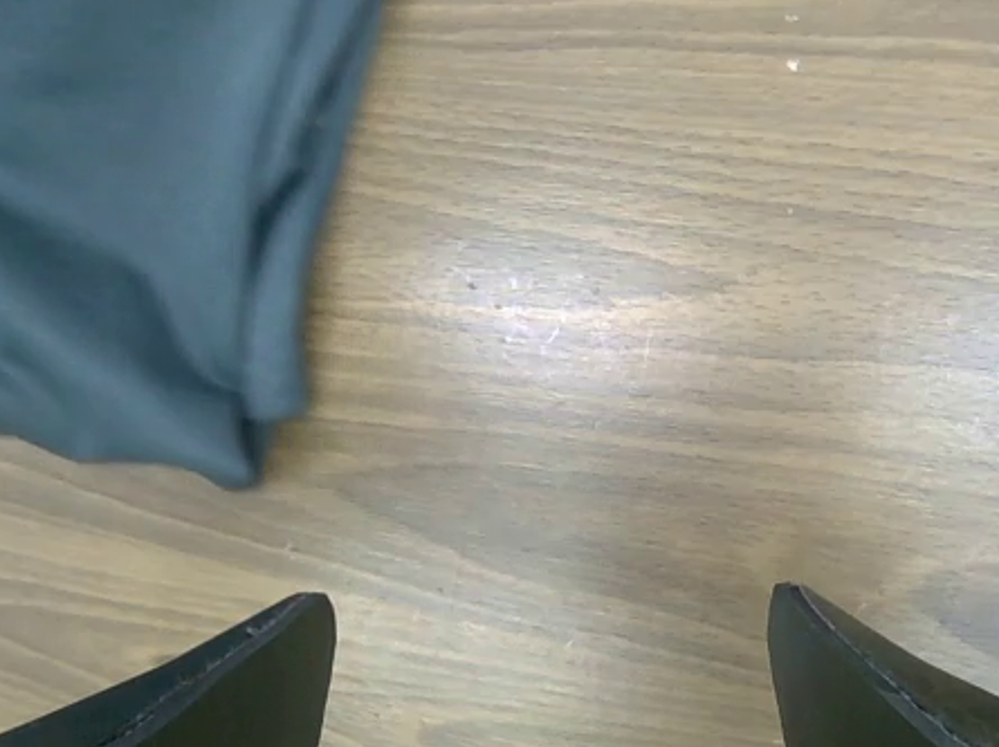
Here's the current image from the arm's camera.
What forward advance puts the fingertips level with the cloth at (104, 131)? 16.0 cm
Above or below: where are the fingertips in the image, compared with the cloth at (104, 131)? below
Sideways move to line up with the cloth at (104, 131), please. left: 12.9 cm
